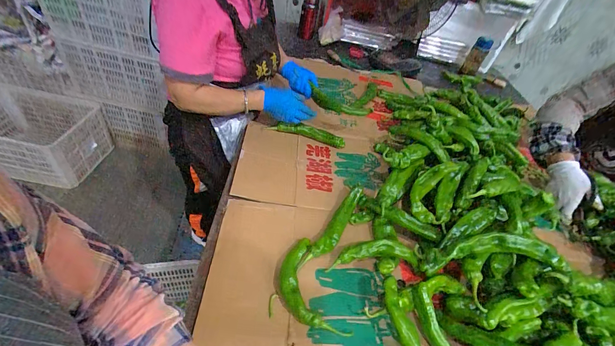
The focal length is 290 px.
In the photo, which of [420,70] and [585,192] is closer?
[585,192]

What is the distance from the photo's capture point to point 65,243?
27.0 centimetres

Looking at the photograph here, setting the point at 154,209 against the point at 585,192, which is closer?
the point at 585,192

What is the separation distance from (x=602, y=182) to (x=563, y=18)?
1.120 m

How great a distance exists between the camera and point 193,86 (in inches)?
27.62

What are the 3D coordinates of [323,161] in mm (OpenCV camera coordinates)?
(46, -33, 823)

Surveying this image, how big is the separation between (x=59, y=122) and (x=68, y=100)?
18.6 cm

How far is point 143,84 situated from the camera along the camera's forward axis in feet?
6.228

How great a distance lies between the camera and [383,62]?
4.231ft

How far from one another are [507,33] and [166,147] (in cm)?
221.0

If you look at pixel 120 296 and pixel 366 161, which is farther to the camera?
pixel 366 161

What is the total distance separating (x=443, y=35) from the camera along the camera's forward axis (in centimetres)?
121.7

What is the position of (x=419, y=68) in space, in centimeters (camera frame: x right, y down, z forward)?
(50.6, -47.4, 132.3)

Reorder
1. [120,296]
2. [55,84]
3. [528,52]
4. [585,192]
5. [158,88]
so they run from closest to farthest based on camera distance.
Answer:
1. [120,296]
2. [585,192]
3. [528,52]
4. [158,88]
5. [55,84]

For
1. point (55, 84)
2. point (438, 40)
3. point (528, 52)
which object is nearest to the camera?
point (438, 40)

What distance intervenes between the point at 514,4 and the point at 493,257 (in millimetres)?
1292

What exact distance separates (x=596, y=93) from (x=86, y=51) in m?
2.491

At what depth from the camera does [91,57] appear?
72.80 inches

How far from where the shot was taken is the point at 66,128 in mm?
2132

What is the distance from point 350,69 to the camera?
1.394 meters

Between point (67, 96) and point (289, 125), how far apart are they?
6.981 ft

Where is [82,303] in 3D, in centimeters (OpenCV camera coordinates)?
(-21.8, 12.6, 28.3)

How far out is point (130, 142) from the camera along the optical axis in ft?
7.293
